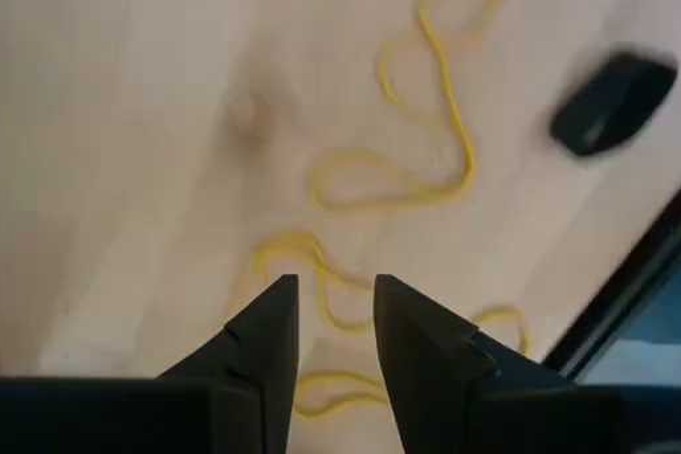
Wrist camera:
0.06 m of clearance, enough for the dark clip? Yes.
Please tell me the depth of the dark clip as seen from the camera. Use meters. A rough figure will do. About 0.19 m.
